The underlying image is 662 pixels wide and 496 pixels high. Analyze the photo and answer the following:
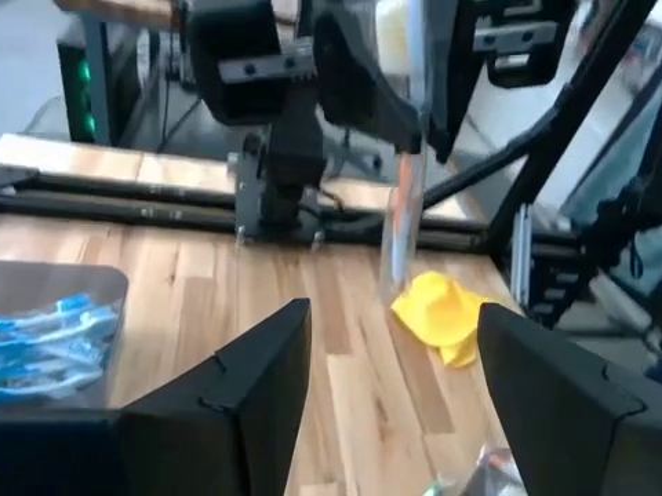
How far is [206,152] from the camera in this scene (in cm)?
226.6

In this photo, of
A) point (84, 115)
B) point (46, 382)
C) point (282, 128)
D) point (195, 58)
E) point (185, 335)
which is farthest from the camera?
point (84, 115)

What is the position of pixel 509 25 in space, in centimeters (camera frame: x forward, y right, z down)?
(22.6, 9.3, -11.6)

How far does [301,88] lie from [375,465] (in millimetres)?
361

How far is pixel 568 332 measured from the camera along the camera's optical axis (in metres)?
2.03

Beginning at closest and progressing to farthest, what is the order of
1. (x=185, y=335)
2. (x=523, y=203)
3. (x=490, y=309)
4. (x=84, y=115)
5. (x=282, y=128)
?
(x=490, y=309), (x=185, y=335), (x=282, y=128), (x=523, y=203), (x=84, y=115)

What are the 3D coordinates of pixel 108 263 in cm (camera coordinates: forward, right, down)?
(55.4, -26.8, 1.9)

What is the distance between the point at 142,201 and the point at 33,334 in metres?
0.28

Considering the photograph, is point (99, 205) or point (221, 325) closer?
point (221, 325)

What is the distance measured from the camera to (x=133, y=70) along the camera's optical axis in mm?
2210

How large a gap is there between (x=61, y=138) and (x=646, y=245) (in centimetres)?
299.2

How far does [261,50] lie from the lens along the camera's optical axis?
8.64 inches

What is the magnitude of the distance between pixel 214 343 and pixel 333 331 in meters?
0.14

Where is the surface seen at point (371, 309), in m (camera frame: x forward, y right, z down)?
(0.598, 0.056, 0.082)

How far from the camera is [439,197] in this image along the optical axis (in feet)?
2.15

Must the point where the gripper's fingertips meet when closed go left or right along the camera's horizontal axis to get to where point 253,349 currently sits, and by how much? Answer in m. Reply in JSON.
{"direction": "left", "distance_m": 0.031}

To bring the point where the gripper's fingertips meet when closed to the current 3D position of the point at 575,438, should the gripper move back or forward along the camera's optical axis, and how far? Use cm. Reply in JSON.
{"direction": "back", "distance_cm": 4.3}

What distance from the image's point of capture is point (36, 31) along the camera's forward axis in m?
3.18

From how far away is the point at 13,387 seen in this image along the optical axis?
370 mm

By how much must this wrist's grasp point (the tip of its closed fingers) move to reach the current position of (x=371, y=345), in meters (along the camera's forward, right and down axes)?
(0.440, 0.034, 0.100)

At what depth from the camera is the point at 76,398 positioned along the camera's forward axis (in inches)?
14.97

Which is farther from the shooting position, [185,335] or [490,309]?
[185,335]

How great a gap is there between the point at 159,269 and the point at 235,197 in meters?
0.17

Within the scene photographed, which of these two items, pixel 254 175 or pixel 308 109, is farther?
pixel 254 175

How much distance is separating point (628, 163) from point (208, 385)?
287.6cm

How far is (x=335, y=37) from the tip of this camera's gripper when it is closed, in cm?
14.8

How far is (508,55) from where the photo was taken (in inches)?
9.23
